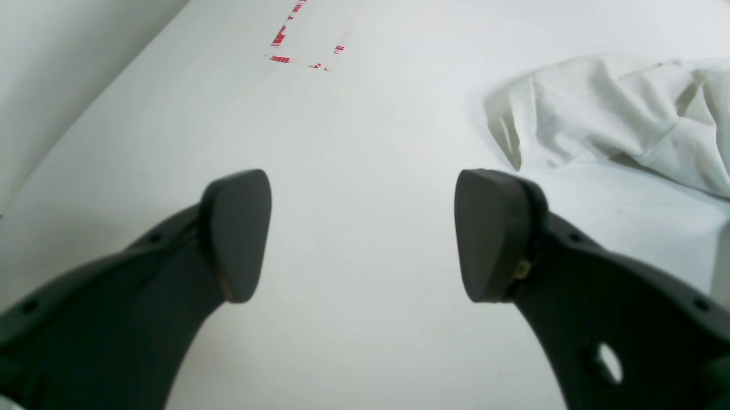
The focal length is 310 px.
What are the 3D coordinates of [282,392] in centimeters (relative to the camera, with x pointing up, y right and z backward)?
(-11.4, -5.5, -19.1)

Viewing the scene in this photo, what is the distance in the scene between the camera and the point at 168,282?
0.07m

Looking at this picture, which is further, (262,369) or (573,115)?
(573,115)

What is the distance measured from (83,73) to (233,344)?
1.504 feet

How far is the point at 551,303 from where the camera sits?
74mm

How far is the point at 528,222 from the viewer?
2.90 inches

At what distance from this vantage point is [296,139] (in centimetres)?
29.5

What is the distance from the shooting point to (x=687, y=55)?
0.33m

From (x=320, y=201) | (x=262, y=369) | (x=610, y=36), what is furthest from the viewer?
(x=610, y=36)

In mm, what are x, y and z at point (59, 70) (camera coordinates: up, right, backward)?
(181, -407, -396)

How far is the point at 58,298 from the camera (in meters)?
0.05

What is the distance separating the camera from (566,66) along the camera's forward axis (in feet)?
0.93

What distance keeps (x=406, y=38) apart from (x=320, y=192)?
0.763 ft

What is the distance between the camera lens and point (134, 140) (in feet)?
0.99

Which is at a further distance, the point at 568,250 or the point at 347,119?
the point at 347,119

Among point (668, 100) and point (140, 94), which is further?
point (140, 94)

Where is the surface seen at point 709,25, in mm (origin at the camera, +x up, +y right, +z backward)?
(217, 400, -355)

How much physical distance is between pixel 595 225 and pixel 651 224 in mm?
43

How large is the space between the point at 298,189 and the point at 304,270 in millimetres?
73

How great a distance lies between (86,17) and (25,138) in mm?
196

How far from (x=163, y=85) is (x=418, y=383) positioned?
1.262ft

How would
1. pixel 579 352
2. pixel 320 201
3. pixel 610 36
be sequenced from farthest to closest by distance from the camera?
pixel 610 36 > pixel 320 201 > pixel 579 352

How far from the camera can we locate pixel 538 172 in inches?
10.48
